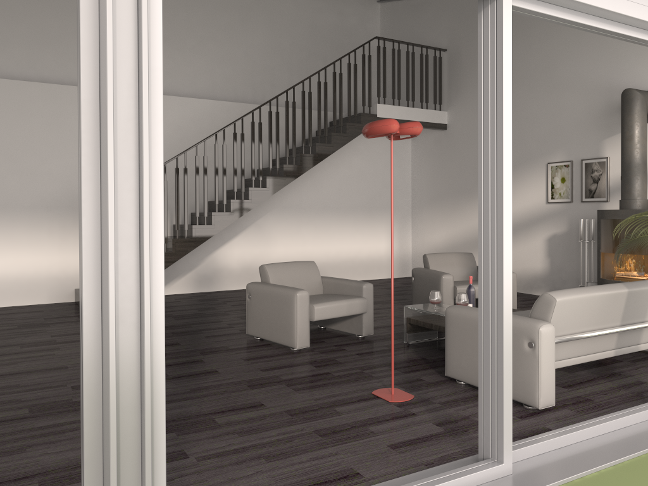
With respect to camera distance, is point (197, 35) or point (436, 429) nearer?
point (436, 429)

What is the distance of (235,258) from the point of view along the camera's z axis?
29.5 ft

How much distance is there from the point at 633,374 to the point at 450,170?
5994 millimetres

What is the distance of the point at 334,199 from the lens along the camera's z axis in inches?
390

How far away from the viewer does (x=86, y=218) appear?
1.70 m

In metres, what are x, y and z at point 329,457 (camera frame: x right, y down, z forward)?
(0.03, 1.16, 2.75)

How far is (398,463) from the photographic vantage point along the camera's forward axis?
2.68 m

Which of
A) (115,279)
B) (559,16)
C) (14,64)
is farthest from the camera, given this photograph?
(14,64)

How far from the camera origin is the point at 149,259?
1.67 meters

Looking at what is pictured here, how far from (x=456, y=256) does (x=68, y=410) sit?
188 inches

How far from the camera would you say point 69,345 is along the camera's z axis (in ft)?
16.9

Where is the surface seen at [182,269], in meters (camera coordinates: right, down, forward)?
(-2.16, 0.73, 8.57)

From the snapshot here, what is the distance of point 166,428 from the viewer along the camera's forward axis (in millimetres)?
3136

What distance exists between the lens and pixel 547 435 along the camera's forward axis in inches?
111

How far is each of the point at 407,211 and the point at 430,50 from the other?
2.99m

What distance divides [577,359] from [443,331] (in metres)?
1.21

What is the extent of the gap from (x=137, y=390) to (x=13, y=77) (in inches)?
322

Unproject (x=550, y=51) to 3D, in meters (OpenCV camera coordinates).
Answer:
(3.23, -2.42, 8.00)

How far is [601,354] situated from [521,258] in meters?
4.80

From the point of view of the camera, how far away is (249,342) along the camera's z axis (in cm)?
525

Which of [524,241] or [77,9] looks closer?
[77,9]

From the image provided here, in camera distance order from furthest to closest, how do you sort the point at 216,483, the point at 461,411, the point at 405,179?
the point at 405,179 > the point at 461,411 > the point at 216,483

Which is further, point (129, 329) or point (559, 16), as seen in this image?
point (559, 16)
